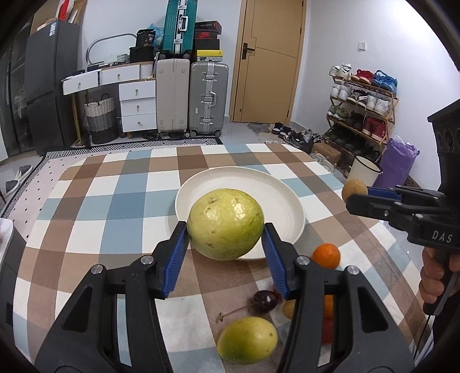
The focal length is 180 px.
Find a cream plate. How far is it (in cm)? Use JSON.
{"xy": [281, 207], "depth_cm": 34.2}
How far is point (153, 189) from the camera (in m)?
0.361
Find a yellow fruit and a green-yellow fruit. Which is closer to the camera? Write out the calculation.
Yellow fruit: at (353, 185), depth ≈ 13.7 cm
Green-yellow fruit: at (226, 220), depth ≈ 10.2 cm
Comparison: 10.2 < 13.7
Answer: green-yellow fruit
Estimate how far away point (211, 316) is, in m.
0.171
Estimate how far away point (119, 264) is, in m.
0.208
